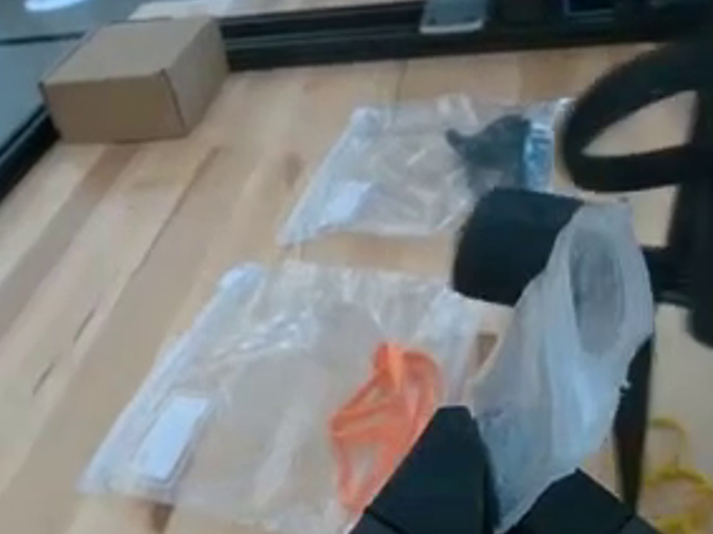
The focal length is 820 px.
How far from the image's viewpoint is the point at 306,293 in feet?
1.474

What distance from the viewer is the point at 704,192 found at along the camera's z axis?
23.0 centimetres

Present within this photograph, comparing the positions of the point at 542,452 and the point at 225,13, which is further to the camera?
the point at 225,13

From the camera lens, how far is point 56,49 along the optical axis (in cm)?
293.0

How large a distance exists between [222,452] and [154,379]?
0.226ft

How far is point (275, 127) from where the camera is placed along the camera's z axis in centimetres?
61.2

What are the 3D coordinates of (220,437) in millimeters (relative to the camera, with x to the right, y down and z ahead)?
(-62, 78, 375)

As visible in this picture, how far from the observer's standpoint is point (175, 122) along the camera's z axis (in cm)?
61.5

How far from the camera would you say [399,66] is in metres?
0.653

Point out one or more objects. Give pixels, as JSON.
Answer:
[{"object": "clear bag", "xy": [580, 341]}]

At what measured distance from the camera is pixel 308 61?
0.684 metres

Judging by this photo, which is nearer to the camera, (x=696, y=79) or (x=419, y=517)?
(x=419, y=517)

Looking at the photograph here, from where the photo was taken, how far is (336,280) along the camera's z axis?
0.452 meters

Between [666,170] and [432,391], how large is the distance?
168 millimetres

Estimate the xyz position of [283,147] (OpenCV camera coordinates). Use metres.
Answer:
(-0.050, -0.084, 0.585)

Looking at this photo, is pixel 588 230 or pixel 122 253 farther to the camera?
pixel 122 253

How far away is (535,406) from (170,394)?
1.103 feet

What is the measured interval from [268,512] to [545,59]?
0.426 m
